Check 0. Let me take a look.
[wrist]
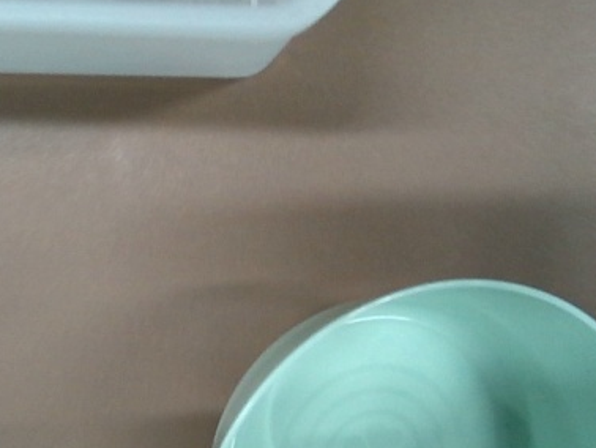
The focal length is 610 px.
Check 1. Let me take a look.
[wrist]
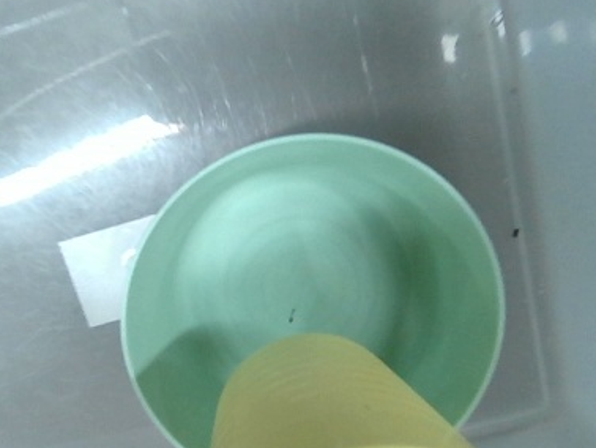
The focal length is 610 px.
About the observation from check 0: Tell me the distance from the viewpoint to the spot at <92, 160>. 7.9 inches
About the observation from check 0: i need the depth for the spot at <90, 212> 8.0 inches
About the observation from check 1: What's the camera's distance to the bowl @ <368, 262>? 9.2 inches
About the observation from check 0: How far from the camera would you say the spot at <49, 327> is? 8.0 inches
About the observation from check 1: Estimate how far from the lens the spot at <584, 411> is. 9.4 inches
